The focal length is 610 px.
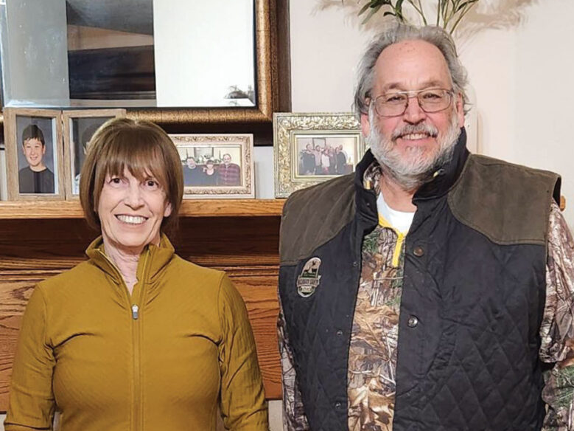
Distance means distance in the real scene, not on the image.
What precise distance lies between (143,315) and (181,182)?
29 cm

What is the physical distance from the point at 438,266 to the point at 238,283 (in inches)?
30.2

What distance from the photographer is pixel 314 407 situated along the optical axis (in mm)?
1185

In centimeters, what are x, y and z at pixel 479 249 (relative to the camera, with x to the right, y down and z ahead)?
(34, 6, 110)

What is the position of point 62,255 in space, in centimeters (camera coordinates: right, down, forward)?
(-61, 11, 163)

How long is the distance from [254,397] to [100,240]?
19.0 inches

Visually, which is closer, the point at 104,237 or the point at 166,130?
the point at 104,237

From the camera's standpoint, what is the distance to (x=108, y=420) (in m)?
1.25

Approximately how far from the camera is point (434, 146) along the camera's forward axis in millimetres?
1145

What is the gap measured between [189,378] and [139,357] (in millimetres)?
113

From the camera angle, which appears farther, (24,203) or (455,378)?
(24,203)

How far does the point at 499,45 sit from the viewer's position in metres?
1.85

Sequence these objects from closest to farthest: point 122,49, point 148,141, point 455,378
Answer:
point 455,378 < point 148,141 < point 122,49

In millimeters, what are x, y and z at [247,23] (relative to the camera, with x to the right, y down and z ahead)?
(-110, -528, 1687)

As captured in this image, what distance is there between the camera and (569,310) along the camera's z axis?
1.07m

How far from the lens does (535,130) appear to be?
179 centimetres

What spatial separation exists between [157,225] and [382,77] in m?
0.55

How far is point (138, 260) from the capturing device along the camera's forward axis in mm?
1308

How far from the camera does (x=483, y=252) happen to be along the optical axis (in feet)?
3.60

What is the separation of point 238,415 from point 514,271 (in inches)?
25.7

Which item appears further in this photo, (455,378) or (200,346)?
(200,346)

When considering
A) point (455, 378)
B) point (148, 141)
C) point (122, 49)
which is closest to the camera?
point (455, 378)

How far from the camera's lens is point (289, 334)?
4.24 ft
